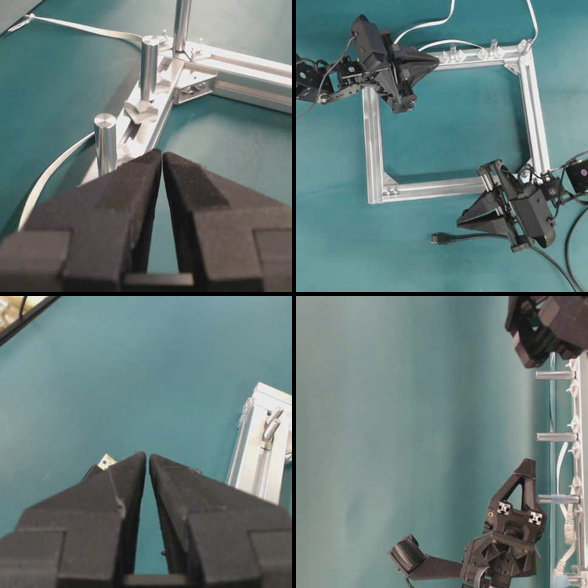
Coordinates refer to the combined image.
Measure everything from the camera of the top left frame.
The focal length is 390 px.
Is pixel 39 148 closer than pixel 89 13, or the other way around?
pixel 39 148

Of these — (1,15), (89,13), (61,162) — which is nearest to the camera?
(61,162)

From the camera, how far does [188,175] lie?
12.5cm

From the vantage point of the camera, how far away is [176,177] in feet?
0.406

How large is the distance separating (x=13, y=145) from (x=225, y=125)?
0.559ft

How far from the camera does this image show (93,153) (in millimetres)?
294

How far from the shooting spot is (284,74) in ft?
1.066

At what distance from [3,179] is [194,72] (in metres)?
0.175

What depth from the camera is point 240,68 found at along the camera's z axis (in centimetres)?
33.0

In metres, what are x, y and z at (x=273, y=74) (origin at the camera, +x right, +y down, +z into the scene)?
(0.109, -0.061, 0.327)

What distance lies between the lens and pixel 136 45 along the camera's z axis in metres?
0.391

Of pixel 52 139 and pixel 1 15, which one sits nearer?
pixel 52 139

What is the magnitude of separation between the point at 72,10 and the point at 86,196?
0.365 meters

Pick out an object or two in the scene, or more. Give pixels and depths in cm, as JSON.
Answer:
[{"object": "steel post", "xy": [106, 143], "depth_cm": 21.4}]

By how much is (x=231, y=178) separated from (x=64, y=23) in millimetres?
244

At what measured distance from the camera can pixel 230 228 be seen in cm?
8.9

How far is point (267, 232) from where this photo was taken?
3.09 inches

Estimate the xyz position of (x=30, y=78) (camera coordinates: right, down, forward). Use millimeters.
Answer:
(-104, -60, 348)
